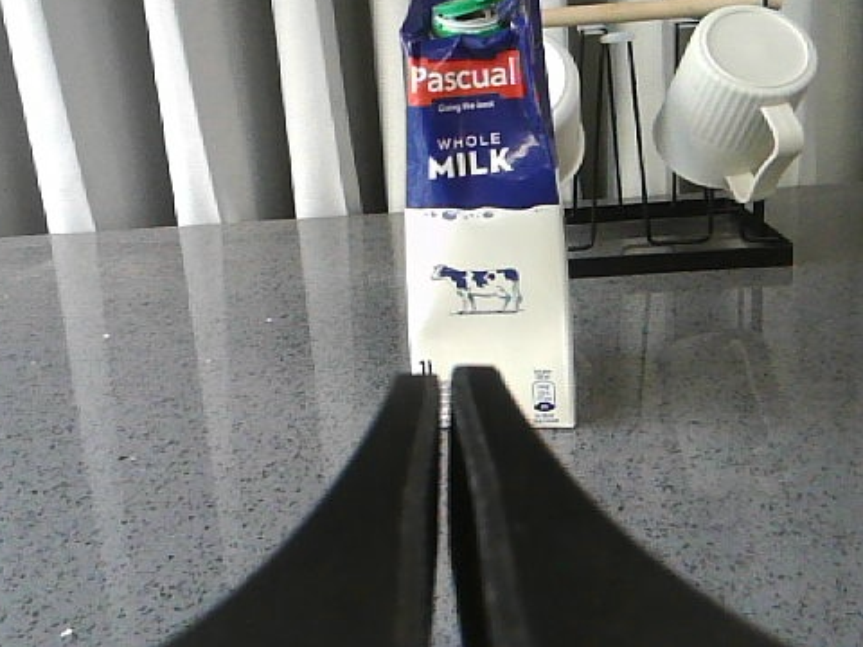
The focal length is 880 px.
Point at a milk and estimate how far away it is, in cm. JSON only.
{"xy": [489, 212], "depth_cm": 37.4}
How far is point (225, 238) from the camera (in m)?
0.750
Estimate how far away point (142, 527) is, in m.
0.362
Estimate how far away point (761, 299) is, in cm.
54.4
